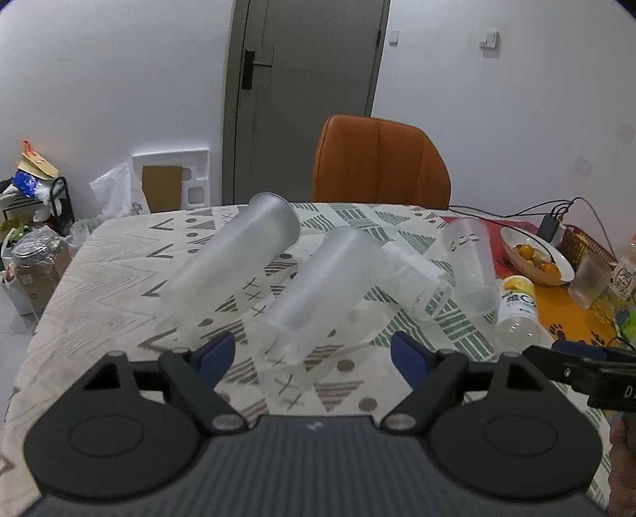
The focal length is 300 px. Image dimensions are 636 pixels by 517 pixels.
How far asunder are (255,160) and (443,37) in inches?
48.49

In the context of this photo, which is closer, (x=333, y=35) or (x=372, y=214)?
(x=372, y=214)

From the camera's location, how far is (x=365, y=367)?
276 mm

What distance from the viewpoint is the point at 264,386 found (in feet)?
0.807

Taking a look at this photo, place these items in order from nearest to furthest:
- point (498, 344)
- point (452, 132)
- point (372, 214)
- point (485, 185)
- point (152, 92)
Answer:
point (498, 344), point (372, 214), point (485, 185), point (452, 132), point (152, 92)

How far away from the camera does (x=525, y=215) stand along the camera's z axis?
814 mm

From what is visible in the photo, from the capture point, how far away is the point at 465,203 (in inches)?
43.24

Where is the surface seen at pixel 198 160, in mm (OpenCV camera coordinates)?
(-643, -581, 1485)

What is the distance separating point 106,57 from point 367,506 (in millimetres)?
1807

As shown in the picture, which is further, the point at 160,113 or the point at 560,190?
the point at 160,113

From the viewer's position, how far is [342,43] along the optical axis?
1.348 metres

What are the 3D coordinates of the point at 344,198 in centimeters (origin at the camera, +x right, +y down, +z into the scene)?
(7.9, -17.8, 77.8)

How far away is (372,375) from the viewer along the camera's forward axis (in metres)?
0.270

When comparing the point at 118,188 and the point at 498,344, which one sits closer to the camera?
the point at 498,344

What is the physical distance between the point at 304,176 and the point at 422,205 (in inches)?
41.78

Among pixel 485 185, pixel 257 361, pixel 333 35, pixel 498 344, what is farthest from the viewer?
pixel 333 35

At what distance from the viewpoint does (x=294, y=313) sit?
0.255 meters

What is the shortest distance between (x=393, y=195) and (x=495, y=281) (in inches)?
22.85

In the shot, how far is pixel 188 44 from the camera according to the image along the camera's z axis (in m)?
1.098

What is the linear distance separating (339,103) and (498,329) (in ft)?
5.420

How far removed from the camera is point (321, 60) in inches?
54.40

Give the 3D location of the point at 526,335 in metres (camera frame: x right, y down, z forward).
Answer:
(0.246, 0.081, 0.271)

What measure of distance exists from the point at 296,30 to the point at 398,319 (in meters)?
1.623
